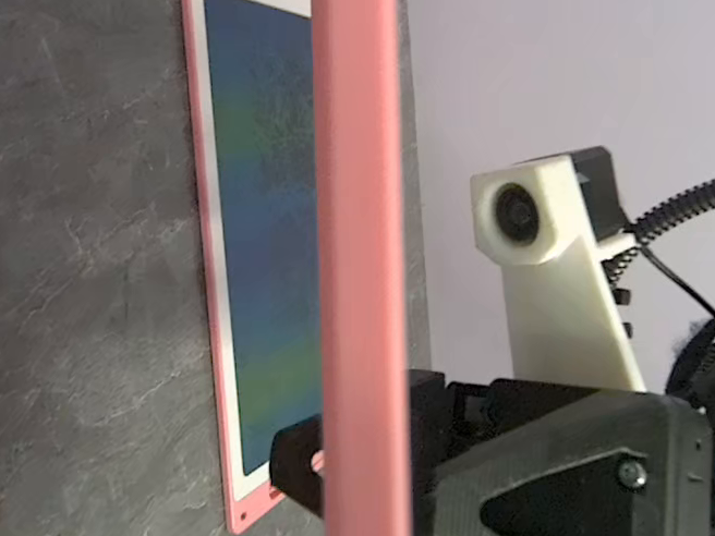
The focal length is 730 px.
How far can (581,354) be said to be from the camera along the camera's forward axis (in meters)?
0.228

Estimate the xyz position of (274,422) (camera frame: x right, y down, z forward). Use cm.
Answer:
(-4.5, 7.7, 40.5)

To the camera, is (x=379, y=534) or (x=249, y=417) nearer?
(x=379, y=534)

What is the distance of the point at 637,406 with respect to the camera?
0.603 feet

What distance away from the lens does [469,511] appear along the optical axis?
0.163 meters

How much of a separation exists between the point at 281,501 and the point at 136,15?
25.0 centimetres

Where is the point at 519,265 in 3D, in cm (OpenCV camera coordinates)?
(5.0, -0.1, 23.0)

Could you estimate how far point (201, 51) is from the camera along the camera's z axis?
352 millimetres

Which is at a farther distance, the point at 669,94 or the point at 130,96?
the point at 669,94

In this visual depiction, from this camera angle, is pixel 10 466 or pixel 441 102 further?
pixel 441 102

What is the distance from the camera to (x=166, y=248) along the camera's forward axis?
0.333 m

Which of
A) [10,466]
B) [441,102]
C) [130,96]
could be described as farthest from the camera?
[441,102]

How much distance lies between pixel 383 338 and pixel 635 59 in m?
0.610

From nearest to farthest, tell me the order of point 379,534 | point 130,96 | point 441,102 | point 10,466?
point 379,534 < point 10,466 < point 130,96 < point 441,102

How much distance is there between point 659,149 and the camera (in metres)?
0.606

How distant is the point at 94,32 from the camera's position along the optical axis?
0.959 feet

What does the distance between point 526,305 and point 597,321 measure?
22mm

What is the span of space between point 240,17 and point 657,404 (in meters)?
0.285

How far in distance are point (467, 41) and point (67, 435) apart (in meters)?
0.496

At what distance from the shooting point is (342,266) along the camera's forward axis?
6.1cm

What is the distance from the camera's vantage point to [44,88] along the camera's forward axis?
0.271 metres

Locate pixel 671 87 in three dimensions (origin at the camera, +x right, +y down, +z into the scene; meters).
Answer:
(0.257, -0.139, 0.594)

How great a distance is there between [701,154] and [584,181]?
1.381ft
